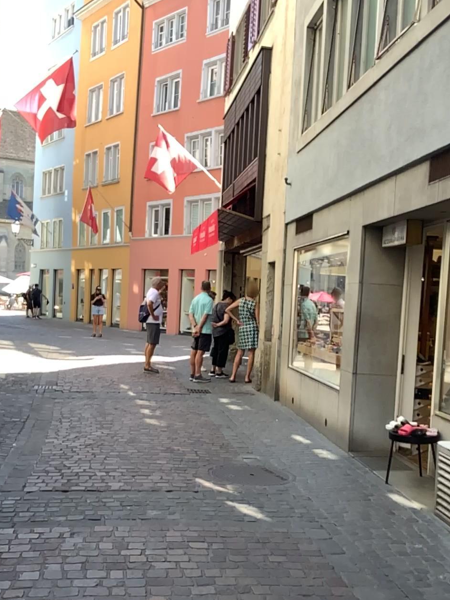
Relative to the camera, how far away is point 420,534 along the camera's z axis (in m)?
4.75

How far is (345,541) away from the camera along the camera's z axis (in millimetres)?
4551

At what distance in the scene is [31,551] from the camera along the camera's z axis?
13.3ft

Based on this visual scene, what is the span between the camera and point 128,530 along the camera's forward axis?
451cm

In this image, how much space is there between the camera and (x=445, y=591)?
3.78 metres

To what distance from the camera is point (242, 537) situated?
4.50 m
